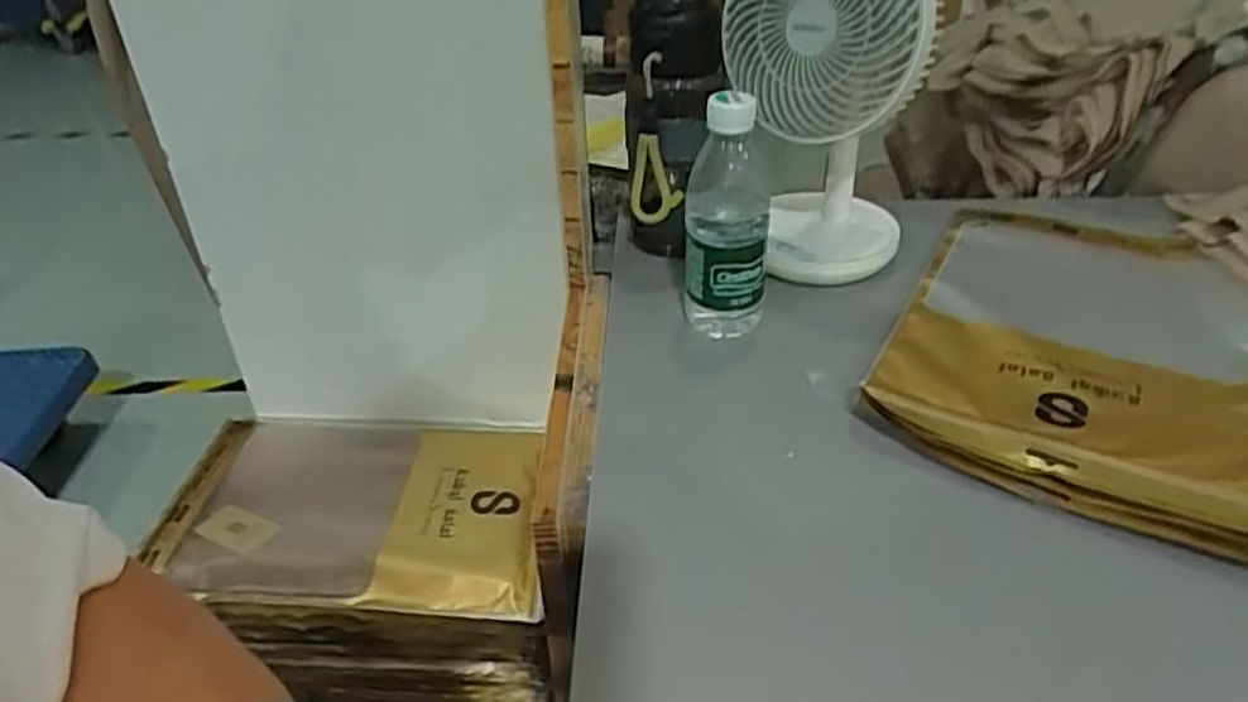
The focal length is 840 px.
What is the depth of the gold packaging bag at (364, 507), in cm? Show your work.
Endpoints: (138, 557), (540, 579)
True size ≈ 35.2 cm
Size in the image = sqrt((540 - 138)^2 + (579 - 557)^2) = 403 px
Distance from the camera = focal length * true size / size in the image = 840 * 35.2 / 403 = 73.4 cm
